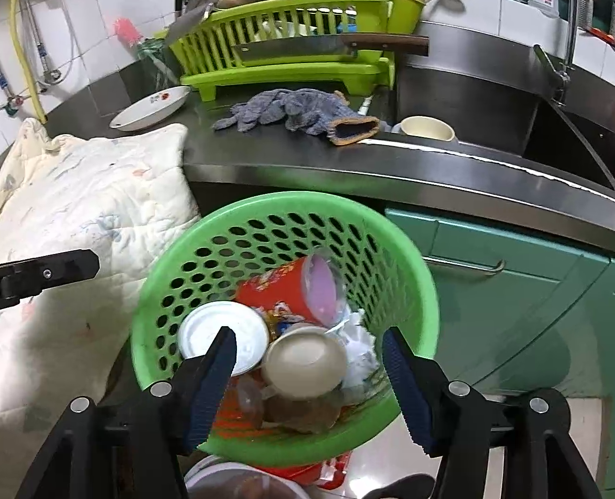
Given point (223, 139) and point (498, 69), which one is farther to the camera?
point (498, 69)

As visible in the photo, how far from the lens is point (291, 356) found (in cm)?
25.9

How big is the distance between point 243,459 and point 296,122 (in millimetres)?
345

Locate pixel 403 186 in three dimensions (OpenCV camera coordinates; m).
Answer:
(0.098, -0.064, 0.286)

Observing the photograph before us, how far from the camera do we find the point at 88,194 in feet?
1.069

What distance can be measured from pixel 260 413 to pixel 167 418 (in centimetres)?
24.3

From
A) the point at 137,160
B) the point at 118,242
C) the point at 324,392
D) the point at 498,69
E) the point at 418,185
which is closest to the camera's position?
the point at 324,392

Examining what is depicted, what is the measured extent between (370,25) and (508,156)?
0.268 m

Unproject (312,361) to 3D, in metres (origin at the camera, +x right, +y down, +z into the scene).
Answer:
(0.004, 0.102, 0.255)

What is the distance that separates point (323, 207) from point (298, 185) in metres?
0.039

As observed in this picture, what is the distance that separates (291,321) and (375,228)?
0.439 feet

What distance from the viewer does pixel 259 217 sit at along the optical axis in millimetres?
329

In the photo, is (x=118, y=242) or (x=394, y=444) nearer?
(x=118, y=242)

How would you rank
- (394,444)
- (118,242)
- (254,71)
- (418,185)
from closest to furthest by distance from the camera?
(418,185) < (118,242) < (254,71) < (394,444)

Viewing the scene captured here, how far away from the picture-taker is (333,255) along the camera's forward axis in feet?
1.169

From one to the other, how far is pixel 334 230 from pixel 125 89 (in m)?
0.705

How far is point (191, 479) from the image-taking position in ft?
1.529

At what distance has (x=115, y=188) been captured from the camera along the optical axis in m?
0.324

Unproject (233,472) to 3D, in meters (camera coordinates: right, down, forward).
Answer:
(-0.168, 0.504, 0.510)

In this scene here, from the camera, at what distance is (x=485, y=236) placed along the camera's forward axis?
0.293 metres

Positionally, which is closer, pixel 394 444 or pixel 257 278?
pixel 257 278

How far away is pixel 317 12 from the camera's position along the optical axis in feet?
1.076

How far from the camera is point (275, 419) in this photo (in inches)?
10.65
